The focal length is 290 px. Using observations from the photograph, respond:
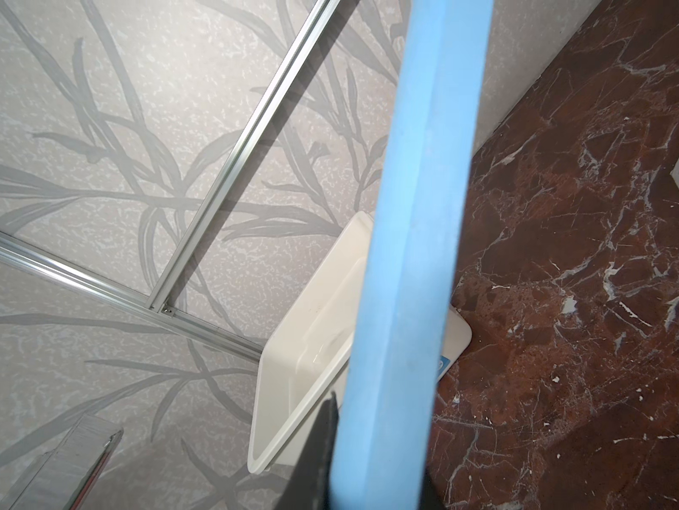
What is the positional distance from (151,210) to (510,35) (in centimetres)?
80.1

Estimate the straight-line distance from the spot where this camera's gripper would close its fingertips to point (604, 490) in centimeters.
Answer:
27.5

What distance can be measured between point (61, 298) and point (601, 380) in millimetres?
891

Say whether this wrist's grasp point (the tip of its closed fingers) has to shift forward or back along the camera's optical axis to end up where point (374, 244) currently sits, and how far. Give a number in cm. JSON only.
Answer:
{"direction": "back", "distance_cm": 3.5}

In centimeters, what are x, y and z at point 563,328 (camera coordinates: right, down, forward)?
(24.6, 7.6, 29.4)

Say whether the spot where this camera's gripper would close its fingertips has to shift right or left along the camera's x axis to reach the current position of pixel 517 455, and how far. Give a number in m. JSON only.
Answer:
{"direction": "right", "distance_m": 0.176}

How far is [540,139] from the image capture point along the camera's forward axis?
45.1 centimetres

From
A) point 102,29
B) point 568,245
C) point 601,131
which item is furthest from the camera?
point 102,29

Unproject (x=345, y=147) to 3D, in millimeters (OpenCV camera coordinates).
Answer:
(16, -213, 610)

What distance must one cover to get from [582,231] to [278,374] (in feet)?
1.71

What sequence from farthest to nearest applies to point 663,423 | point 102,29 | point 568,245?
point 102,29
point 568,245
point 663,423

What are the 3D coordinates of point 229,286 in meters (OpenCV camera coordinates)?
(-0.264, 0.071, 0.722)

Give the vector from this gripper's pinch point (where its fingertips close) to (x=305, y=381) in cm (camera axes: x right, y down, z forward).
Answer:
(-7.0, 17.8, 46.6)

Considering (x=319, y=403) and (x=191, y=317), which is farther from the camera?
(x=191, y=317)

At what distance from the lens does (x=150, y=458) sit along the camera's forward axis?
519mm

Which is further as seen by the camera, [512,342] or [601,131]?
[601,131]

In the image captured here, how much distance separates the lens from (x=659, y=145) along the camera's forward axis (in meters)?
0.29

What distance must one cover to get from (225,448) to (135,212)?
48.7 centimetres

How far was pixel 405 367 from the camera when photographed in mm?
53

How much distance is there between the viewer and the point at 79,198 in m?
0.61

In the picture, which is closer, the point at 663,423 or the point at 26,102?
the point at 663,423

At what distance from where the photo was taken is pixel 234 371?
0.74 metres

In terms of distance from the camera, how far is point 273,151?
0.60 m

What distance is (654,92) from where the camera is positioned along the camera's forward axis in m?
0.33

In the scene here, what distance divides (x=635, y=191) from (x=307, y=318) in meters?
0.51

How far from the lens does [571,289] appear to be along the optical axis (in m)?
0.30

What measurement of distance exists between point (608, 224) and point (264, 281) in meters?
0.66
